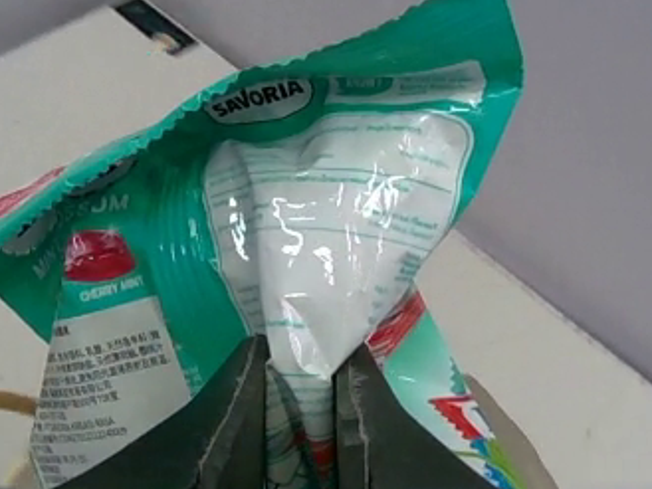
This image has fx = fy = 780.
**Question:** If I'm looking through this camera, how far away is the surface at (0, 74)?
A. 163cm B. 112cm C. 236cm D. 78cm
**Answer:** D.

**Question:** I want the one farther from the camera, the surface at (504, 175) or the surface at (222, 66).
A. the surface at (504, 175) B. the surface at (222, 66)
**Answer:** B.

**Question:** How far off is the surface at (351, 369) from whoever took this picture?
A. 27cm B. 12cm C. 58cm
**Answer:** B.

